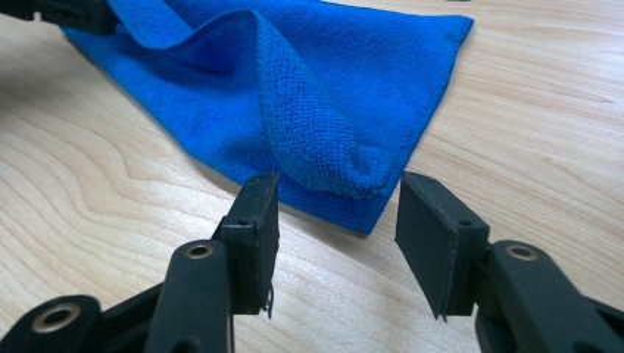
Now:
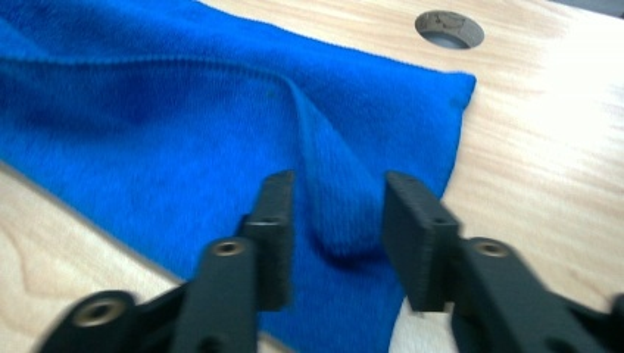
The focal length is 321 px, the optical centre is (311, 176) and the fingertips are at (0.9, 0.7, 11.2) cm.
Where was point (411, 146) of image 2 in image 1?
[411, 72]
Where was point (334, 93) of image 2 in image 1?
[347, 34]
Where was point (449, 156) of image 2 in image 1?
[443, 80]
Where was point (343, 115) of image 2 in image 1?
[355, 52]
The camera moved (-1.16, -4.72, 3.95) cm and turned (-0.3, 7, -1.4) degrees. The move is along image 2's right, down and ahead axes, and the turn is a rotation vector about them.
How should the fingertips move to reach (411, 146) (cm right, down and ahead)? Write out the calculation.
In image 1: (411, 72)
Lens distortion: small
Corrected for the turn = (411, 72) rotated by (0.3, -7, 1.4) degrees = (372, 75)
Shift in y = 75 − 146 = -71 px
Pixels from centre = 75 − 176 = -101 px
Depth = (focal length × move down − pixels from centre × move ahead) ÷ shift = (321 × (-4.72) − (-101) × 3.95) ÷ (-71) = (-1515.12 − (-398.95)) ÷ (-71) = -1116.17 ÷ (-71) = 15.7 cm
Right of the camera = (x − centre x) × depth ÷ focal length = (411 − 311) × 15.7 ÷ 321 = 4.9 cm
Down from the camera = (y − centre y) × depth ÷ focal length = (146 − 176) × 15.7 ÷ 321 = -1.5 cm
From the fingertips = (right, down, depth) − fingertips = (4.9, -1.5, 15.7) − (0.9, 0.7, 11.2) = (4.0, -2.2, 4.5) cm
Between the fingers? no
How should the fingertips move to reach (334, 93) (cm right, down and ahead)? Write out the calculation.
In image 1: (347, 34)
Lens distortion: small
Corrected for the turn = (347, 34) rotated by (0.3, -7, 1.4) degrees = (311, 33)
Shift in y = 33 − 93 = -60 px
Pixels from centre = 33 − 176 = -143 px
Depth = (focal length × move down − pixels from centre × move ahead) ÷ shift = (321 × (-4.72) − (-143) × 3.95) ÷ (-60) = (-1515.12 − (-564.85)) ÷ (-60) = -950.27 ÷ (-60) = 15.8 cm
Right of the camera = (x − centre x) × depth ÷ focal length = (334 − 311) × 15.8 ÷ 321 = 1.1 cm
Down from the camera = (y − centre y) × depth ÷ focal length = (93 − 176) × 15.8 ÷ 321 = -4.1 cm
From the fingertips = (right, down, depth) − fingertips = (1.1, -4.1, 15.8) − (0.9, 0.7, 11.2) = (0.2, -4.8, 4.6) cm
Between the fingers? no
